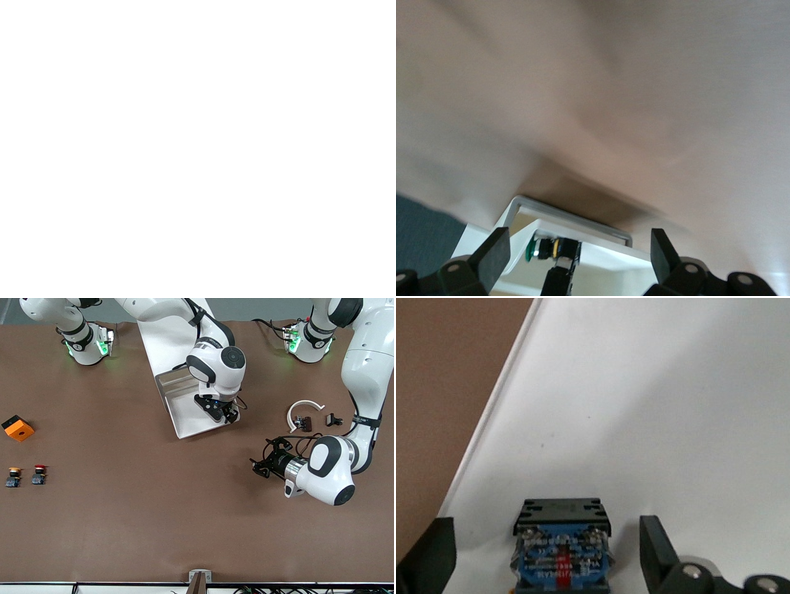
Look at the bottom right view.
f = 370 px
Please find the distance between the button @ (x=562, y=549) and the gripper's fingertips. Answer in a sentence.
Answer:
The button @ (x=562, y=549) is located 1.8 cm from the end effector's fingertips.
